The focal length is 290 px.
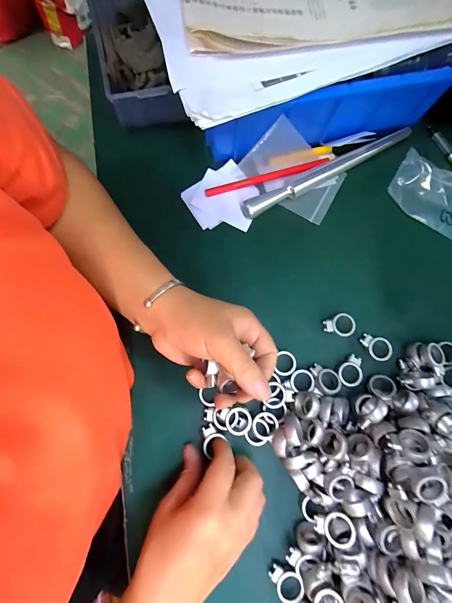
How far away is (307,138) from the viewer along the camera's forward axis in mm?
338

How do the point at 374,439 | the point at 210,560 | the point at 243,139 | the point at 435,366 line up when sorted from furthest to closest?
1. the point at 243,139
2. the point at 435,366
3. the point at 374,439
4. the point at 210,560

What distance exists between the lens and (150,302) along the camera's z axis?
22.6 centimetres

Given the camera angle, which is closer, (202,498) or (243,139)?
(202,498)

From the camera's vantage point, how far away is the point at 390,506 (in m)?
0.25

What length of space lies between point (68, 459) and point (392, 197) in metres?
0.41

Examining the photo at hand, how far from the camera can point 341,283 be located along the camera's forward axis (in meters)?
0.33

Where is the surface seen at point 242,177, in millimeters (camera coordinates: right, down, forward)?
(19, -148, 339)

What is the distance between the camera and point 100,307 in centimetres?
21.5

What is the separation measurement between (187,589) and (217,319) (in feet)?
0.65

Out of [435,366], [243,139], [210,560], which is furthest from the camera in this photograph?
[243,139]

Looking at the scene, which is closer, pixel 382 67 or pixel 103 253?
pixel 103 253

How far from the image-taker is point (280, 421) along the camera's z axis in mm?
293

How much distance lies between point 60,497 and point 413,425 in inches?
11.31

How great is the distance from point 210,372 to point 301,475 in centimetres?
14.1

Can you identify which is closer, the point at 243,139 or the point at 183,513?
the point at 183,513

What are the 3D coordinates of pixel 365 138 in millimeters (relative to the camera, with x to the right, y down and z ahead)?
(167, -195, 342)

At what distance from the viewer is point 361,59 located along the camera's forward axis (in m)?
0.27

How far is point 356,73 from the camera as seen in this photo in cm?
26.9

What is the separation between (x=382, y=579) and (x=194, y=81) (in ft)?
1.54

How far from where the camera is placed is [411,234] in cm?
33.6

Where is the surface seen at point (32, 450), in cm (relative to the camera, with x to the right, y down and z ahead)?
(-10.7, 8.3, 15.8)

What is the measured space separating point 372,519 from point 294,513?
0.235ft
